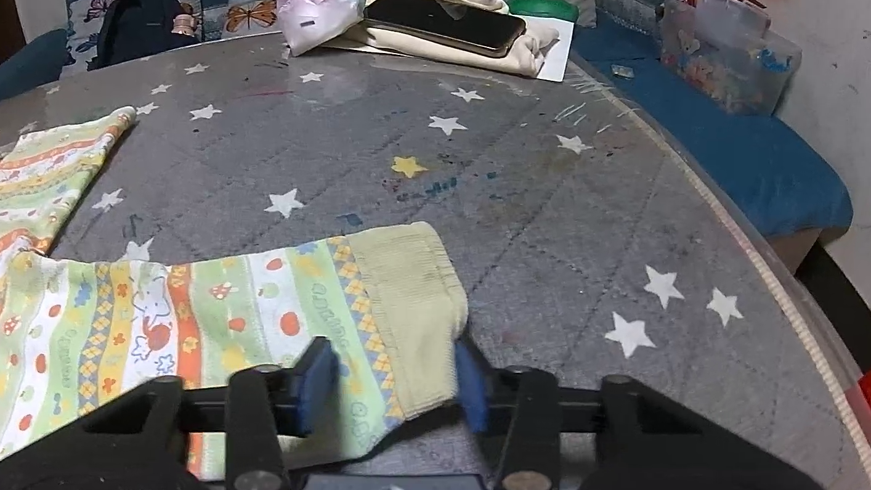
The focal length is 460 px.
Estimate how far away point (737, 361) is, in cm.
15.6
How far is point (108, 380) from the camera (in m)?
0.156
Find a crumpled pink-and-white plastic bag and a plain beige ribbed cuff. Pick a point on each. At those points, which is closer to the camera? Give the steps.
Crumpled pink-and-white plastic bag: at (318, 4), depth ~ 40.2 cm
Plain beige ribbed cuff: at (414, 299), depth ~ 17.9 cm
Comparison: 17.9 < 40.2
Answer: plain beige ribbed cuff
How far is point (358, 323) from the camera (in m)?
0.173
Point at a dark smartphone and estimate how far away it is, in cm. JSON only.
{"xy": [445, 19], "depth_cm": 42.0}
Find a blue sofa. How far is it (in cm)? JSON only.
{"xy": [731, 133], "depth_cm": 91.1}
